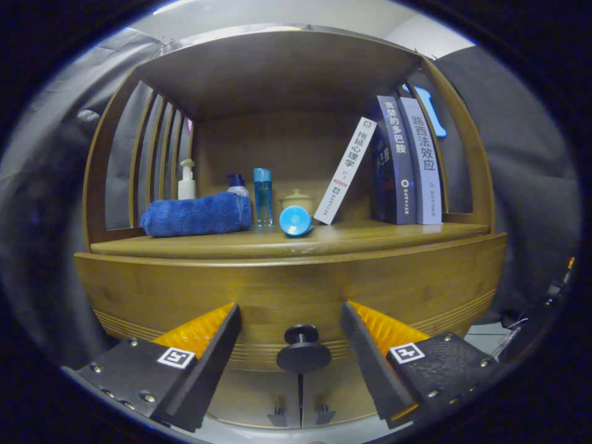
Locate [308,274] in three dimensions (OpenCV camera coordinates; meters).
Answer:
(0.010, 0.046, 0.149)

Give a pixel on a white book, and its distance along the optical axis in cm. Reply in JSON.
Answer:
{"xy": [345, 170], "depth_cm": 35.2}

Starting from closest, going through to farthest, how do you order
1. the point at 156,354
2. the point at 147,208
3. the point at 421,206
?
the point at 156,354 < the point at 147,208 < the point at 421,206

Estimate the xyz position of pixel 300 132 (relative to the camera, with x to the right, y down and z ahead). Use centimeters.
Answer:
(1.4, -28.9, 51.9)

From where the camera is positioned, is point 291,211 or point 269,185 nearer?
point 291,211

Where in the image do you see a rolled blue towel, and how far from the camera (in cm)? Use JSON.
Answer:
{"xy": [197, 214], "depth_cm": 26.2}

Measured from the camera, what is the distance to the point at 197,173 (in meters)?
0.502

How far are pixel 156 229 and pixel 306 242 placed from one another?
21.4 centimetres

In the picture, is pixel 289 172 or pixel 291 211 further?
pixel 289 172

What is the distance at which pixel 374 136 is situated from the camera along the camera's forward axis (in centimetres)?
38.1

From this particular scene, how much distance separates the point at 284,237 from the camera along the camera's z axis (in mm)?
212

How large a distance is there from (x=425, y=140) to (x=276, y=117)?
1.375 ft

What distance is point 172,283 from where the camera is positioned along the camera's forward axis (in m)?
0.145

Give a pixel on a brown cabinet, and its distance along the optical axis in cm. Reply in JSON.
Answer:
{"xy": [287, 290], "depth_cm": 14.9}

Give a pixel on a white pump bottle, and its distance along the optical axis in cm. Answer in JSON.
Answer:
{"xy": [187, 180], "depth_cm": 41.2}

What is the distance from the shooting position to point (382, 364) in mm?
60

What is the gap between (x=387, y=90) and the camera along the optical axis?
1.213 feet

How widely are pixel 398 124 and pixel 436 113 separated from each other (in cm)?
66.8

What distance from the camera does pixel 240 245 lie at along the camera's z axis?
16.9 centimetres

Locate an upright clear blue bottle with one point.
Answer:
[263,197]

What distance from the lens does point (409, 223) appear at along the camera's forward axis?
0.291 m

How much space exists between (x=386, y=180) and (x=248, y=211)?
253 mm

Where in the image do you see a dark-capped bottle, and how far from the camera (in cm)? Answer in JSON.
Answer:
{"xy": [237, 184], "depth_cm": 46.4}
